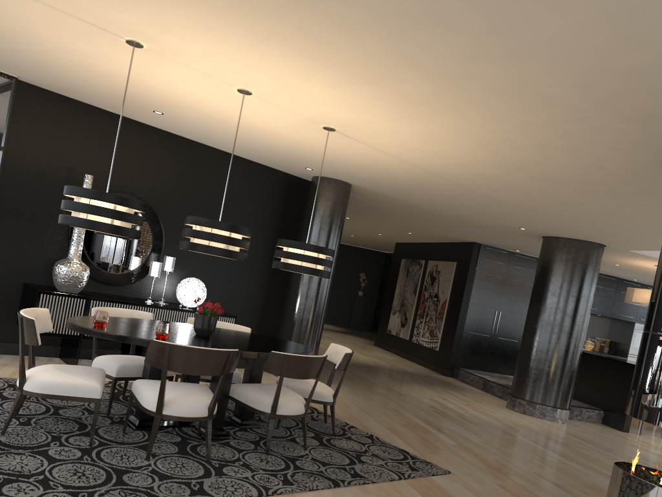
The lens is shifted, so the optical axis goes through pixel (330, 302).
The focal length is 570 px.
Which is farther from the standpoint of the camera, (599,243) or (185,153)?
(599,243)

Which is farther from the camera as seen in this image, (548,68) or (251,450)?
(251,450)

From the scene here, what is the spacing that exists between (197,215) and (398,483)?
4236mm

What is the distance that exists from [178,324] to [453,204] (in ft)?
14.1

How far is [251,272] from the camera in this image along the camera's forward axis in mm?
7666

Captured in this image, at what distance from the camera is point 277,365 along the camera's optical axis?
4.27 meters

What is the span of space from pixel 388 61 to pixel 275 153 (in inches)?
137

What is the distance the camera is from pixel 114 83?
5043mm

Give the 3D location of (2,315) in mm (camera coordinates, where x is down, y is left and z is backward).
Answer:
(125, 3355, -5825)

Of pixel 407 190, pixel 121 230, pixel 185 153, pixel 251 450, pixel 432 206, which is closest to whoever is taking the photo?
pixel 121 230

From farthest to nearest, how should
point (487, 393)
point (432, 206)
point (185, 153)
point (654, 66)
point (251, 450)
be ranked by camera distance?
point (487, 393) > point (432, 206) > point (185, 153) > point (251, 450) > point (654, 66)

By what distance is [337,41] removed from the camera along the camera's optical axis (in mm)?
3242

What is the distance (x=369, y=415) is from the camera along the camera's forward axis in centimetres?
648

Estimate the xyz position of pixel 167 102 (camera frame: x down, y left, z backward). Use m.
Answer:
(-1.87, 1.53, -5.34)

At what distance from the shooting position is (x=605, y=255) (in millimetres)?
9548

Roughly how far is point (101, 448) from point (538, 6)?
3.54 m

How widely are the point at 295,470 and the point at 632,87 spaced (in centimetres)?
319

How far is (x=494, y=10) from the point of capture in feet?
8.46

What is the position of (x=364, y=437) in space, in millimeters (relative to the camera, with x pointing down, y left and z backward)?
(1268, -320, -5382)

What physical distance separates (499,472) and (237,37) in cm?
415

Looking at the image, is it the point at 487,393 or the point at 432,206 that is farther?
the point at 487,393

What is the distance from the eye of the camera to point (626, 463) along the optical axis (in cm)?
417

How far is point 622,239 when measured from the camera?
770 centimetres
